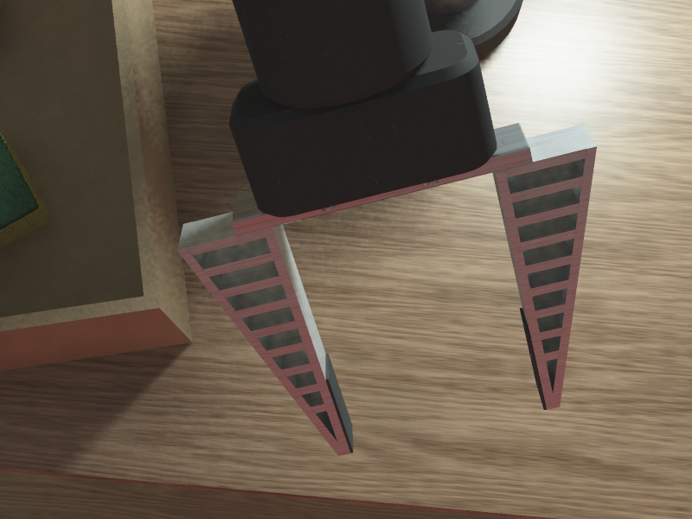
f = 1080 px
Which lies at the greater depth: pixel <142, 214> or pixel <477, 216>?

Pixel <477, 216>

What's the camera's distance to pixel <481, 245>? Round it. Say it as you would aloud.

Seventy-one centimetres

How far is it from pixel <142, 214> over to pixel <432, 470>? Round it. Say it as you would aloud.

Twenty-four centimetres

